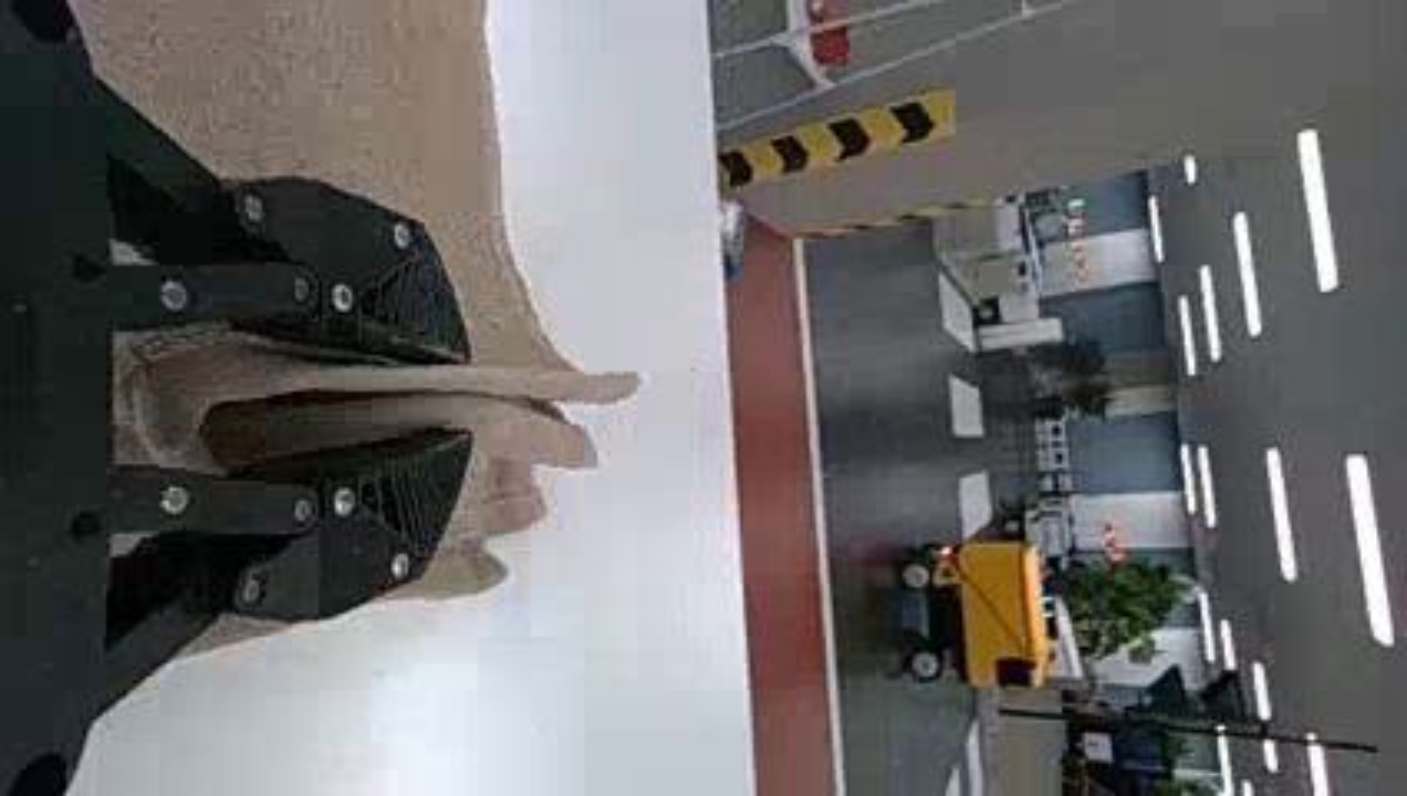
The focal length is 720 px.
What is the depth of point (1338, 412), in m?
5.138
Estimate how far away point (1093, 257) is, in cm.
1220.7
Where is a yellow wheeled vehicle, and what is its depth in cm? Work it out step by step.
Pixel: (983, 621)
Edges: (972, 545), (982, 681)
Size in the image = √((982 − 972)² + (681 − 545)²) = 136 px
Physical size ≈ 71.3 cm
Distance = focal length × physical size ÷ size in the image = 720 × 71.3 ÷ 136 = 377.5 cm
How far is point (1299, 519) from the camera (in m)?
6.331
